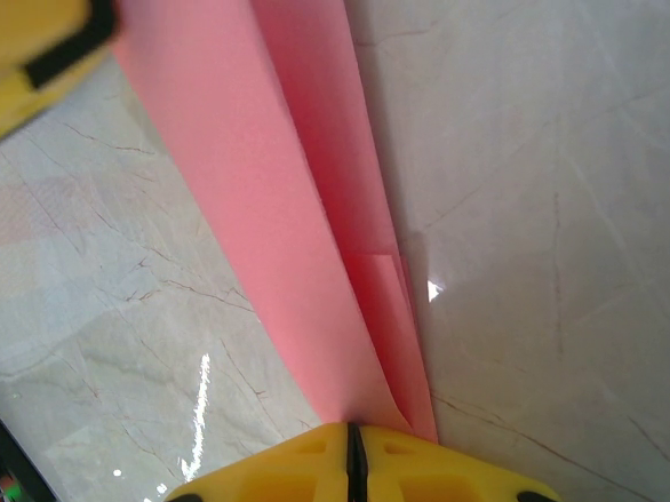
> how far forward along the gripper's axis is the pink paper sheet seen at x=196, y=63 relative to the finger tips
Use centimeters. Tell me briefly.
Roughly 2.0 cm.
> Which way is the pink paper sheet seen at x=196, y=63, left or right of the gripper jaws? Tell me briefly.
Left for the pink paper sheet seen at x=196, y=63.
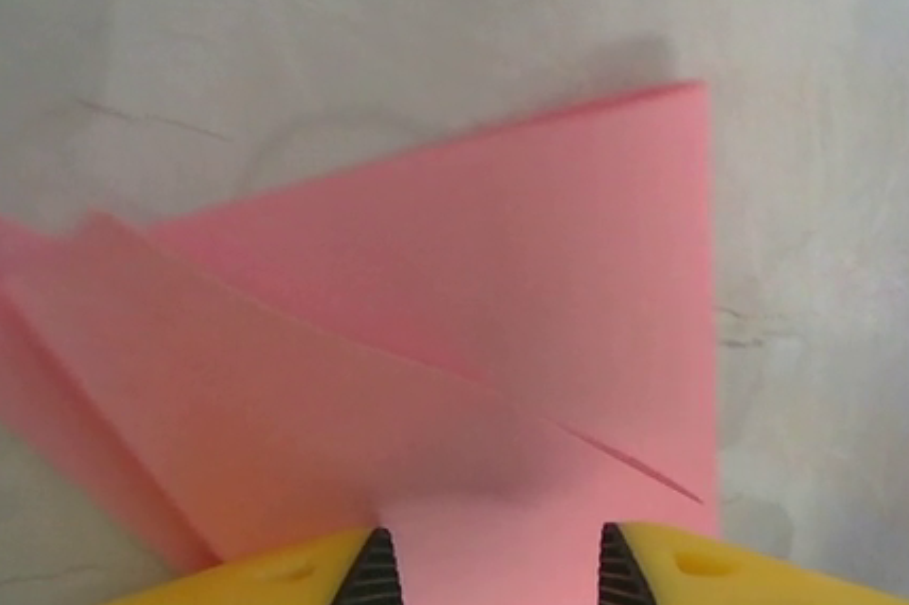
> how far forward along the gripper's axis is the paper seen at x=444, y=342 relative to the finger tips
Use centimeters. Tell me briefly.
Roughly 1.0 cm.
